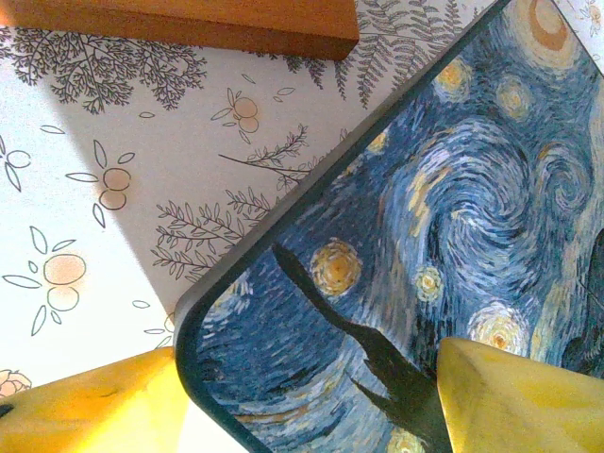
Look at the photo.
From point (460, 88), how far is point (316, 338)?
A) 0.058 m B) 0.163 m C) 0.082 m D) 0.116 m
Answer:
C)
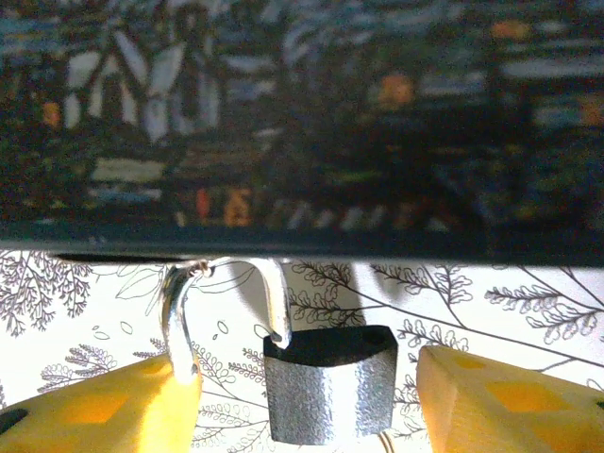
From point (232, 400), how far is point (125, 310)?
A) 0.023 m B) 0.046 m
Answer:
B)
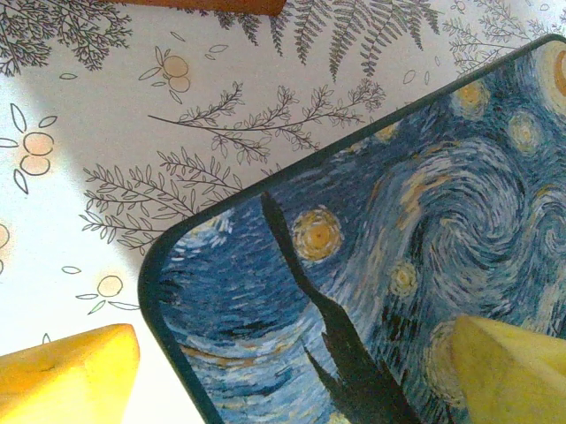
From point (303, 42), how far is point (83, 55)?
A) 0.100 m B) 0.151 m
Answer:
A)
